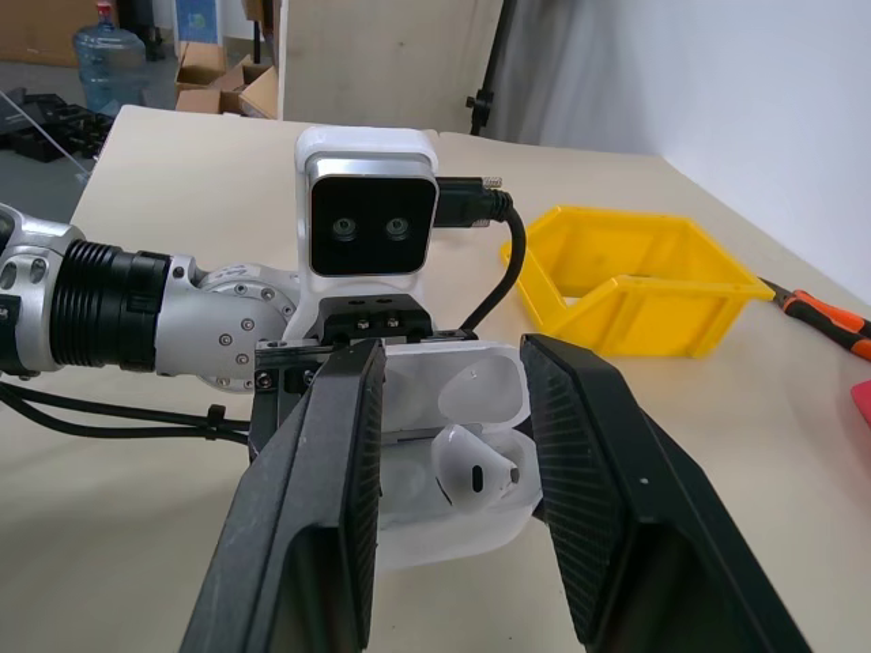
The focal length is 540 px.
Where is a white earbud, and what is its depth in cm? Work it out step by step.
Position in the image: (472, 475)
Opposite edges: (431, 447), (501, 497)
Size in the image = √((501 − 431)² + (497 − 447)²) = 86 px
Physical size ≈ 2.0 cm
Distance from the camera = focal length × physical size ÷ size in the image = 540 × 2.0 ÷ 86 = 12.6 cm
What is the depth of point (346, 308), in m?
0.176
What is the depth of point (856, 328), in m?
0.481
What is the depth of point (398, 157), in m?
0.161
